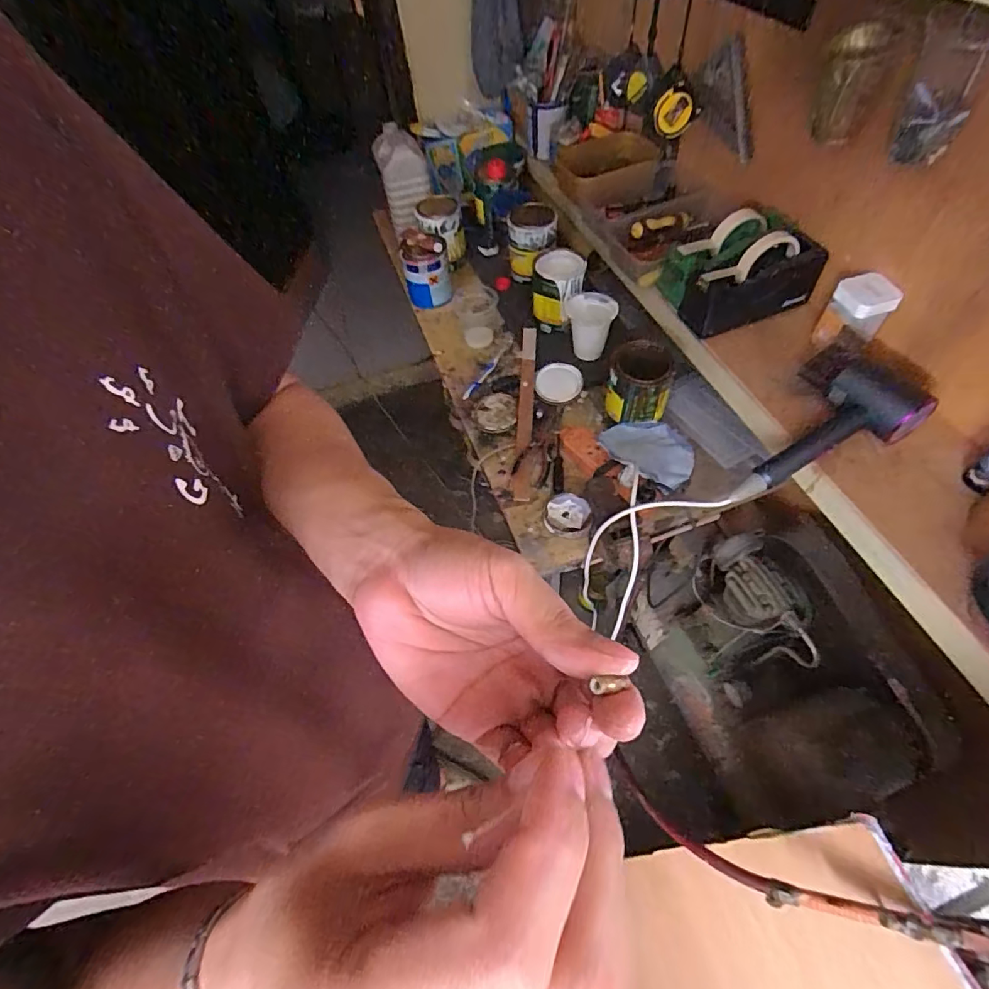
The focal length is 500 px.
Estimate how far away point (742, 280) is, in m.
0.767
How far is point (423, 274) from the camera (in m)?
1.059
